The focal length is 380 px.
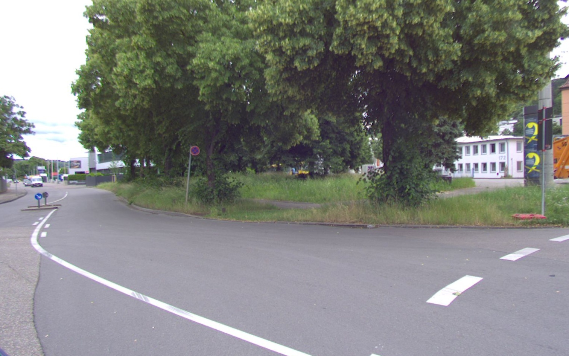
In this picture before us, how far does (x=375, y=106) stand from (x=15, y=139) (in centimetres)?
5970

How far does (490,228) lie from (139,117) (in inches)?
964

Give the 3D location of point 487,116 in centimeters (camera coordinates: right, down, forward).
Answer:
(679, -199, 1226)

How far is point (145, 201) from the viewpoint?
21.5 m

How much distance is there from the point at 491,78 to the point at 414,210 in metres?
4.30

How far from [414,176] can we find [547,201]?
550cm

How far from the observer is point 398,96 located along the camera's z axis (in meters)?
12.7

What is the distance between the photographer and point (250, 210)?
695 inches

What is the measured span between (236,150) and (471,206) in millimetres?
11150

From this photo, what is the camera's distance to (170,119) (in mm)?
22662

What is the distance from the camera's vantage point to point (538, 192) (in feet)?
51.3

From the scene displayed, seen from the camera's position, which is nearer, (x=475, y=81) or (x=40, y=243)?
(x=40, y=243)

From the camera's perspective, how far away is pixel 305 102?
12959 mm

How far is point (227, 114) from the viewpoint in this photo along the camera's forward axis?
1981cm

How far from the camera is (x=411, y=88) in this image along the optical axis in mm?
13097

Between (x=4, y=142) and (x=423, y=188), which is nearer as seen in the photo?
(x=423, y=188)

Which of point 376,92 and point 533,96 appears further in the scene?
point 376,92

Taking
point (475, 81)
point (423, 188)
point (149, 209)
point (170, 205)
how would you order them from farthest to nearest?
point (149, 209) → point (170, 205) → point (423, 188) → point (475, 81)

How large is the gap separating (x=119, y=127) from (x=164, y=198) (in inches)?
511

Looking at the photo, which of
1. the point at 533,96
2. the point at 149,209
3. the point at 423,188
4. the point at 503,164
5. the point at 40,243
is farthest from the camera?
the point at 503,164

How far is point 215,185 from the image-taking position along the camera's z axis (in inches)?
729

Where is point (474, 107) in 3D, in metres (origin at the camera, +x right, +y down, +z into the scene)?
(6.63, -2.39, 12.82)

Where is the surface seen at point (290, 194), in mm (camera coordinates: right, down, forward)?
(422, 1110, 25299)
